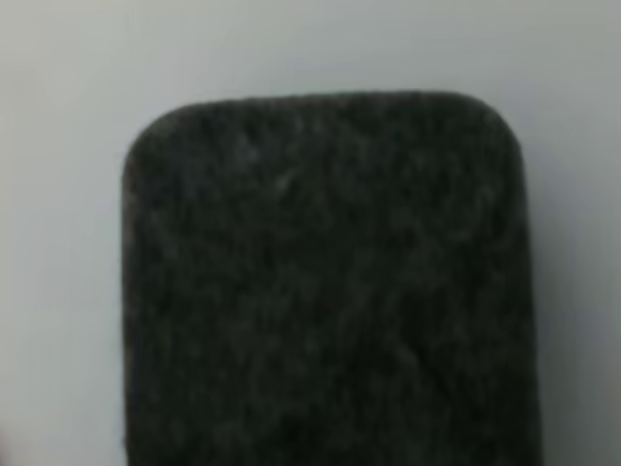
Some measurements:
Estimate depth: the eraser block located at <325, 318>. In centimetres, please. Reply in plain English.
The eraser block located at <325, 318> sits 10.9 cm from the camera.
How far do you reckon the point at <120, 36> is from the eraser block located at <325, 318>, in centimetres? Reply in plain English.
Measured in 3D, the distance from the point at <120, 36> to the eraser block located at <325, 318> is 6.4 cm.
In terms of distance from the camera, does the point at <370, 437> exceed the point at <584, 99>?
no
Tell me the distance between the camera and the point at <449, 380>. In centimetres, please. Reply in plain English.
The camera is separated from the point at <449, 380> by 10.8 cm.
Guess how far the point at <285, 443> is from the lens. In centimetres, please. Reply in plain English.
Seen from the camera, the point at <285, 443> lies at a depth of 10.8 cm.
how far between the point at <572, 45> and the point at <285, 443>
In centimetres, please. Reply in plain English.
Between the point at <572, 45> and the point at <285, 443>, the distance is 7.7 cm.
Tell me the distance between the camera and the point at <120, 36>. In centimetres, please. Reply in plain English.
The distance between the lens and the point at <120, 36> is 14.8 cm.
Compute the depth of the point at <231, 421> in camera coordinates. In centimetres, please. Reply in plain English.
From the viewpoint of this photo, the point at <231, 421> is 10.9 cm away.
